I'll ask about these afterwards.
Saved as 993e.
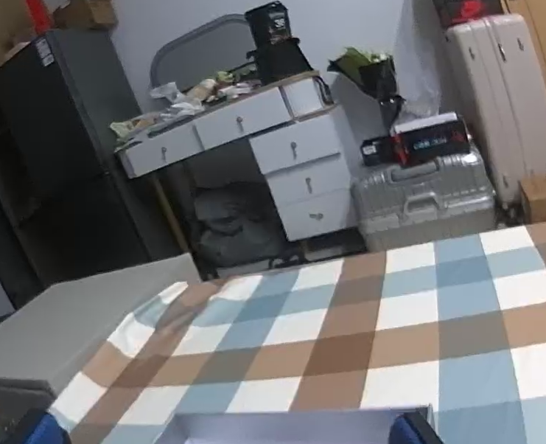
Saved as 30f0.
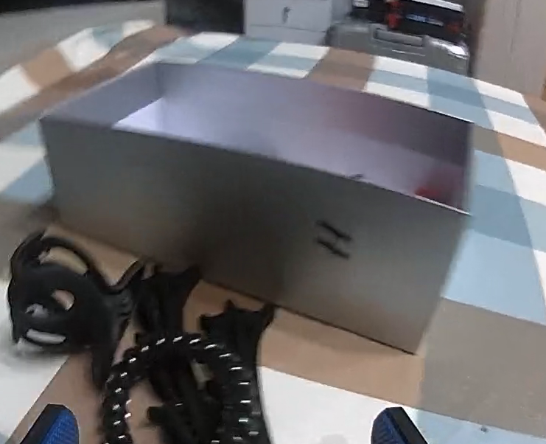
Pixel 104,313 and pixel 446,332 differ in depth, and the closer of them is pixel 104,313.
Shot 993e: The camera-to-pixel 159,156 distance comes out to 1.9 meters.
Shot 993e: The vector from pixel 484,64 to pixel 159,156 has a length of 1.4 meters.
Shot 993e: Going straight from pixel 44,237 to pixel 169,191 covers 0.8 meters.
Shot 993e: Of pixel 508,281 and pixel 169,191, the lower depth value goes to pixel 508,281.
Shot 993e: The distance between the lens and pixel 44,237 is 2.4 meters.
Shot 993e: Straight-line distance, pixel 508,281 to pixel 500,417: 0.2 meters.
